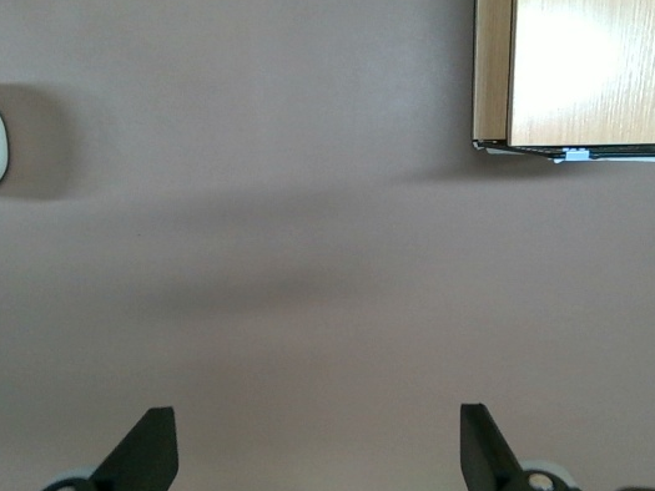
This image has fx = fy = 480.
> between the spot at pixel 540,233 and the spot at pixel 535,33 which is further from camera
The spot at pixel 540,233
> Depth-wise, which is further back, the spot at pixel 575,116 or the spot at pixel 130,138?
The spot at pixel 130,138
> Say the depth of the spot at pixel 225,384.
Approx. 25.4 in
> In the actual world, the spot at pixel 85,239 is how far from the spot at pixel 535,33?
Approx. 21.9 in
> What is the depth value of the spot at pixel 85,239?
Approx. 24.3 in
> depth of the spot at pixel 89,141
Approx. 23.2 in
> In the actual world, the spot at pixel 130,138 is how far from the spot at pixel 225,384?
Approx. 13.1 in
